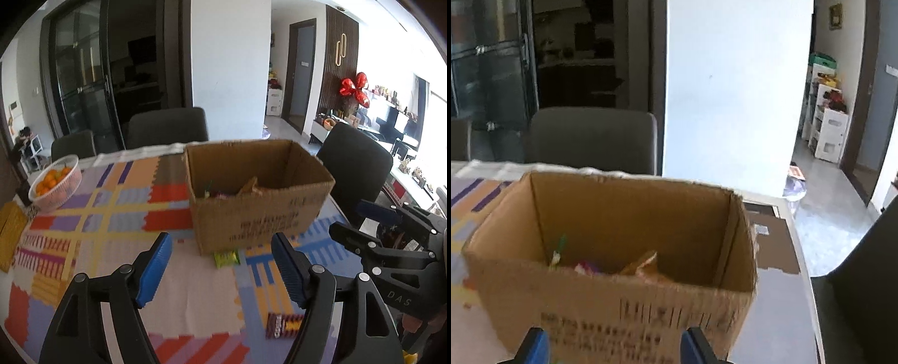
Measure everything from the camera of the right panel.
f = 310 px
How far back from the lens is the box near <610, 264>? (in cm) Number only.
37.3

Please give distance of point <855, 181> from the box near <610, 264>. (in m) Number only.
3.247

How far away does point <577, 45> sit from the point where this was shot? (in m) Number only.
3.419

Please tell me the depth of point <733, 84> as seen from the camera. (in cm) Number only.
128.4

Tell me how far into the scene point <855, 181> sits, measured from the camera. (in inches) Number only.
114.3

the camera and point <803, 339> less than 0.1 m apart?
no

